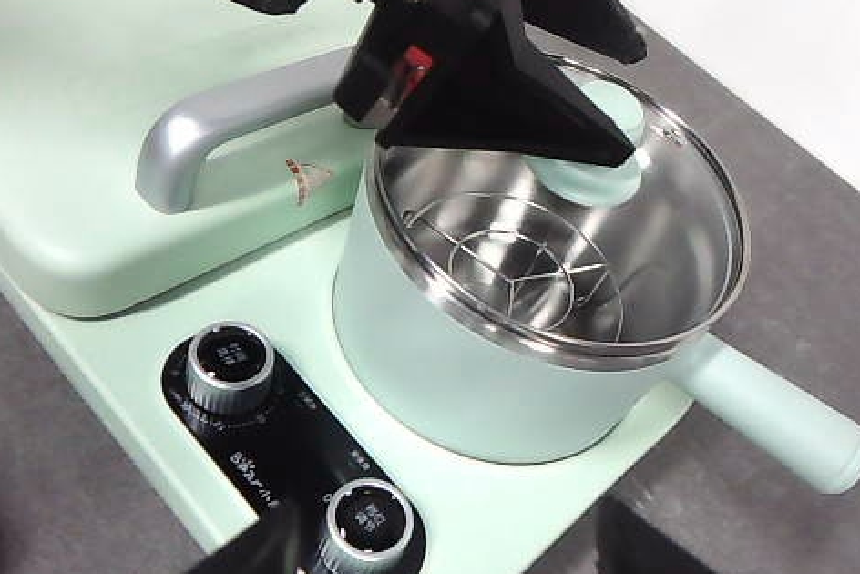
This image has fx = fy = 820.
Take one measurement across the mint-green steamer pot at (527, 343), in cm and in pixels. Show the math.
Actual size ≈ 15.4 cm
Edge pixels: (410, 427), (747, 243)
Size in the image = √((747 - 410)² + (427 - 243)²) = 384 px
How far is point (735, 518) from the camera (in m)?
0.439
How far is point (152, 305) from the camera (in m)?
0.345
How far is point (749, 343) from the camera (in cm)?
52.2
